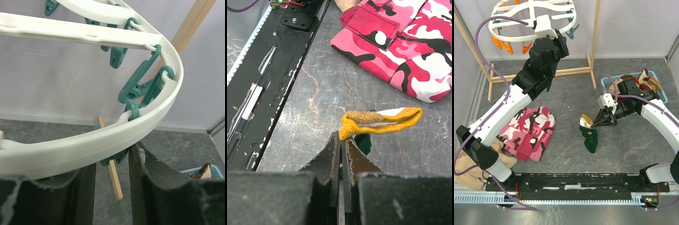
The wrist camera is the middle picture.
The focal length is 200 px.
I need to know which of the yellow cuff @ (381,119) and the black rail @ (277,84) is farther from the camera.
The black rail
camera to pixel (395,170) distance pls
Roughly is fine.
13 in
Estimate the distance between the camera and pixel (276,95). Roughly is fine.
15 in
Give the 3D distance separating the yellow cuff @ (381,119) and the black rail @ (277,84). Roughly is fine.
12 in
Say how far pixel (284,121) is from pixel (261,153). Roughly is fine.
3 in
Between pixel (300,76) and pixel (303,145), which is nearer the lens?
Pixel (303,145)
Pixel (289,109) — depth? Roughly is fine.
15 in
Pixel (284,121) — depth? Roughly is fine.
15 in
